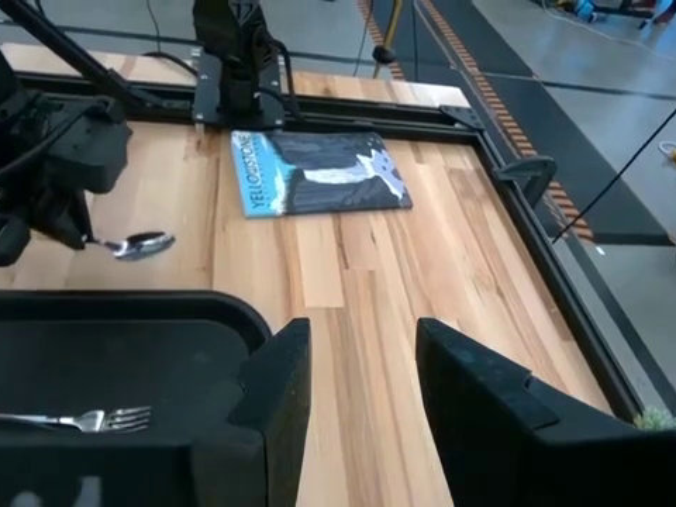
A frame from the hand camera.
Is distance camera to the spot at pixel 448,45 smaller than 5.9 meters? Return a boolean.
true
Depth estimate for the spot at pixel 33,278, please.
42.5 centimeters
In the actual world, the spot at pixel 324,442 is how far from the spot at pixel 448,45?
328.5 centimeters
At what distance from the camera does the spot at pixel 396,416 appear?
40.6 centimeters
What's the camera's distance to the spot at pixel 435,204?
61.6 centimeters
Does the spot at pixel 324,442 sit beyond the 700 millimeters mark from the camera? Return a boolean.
false
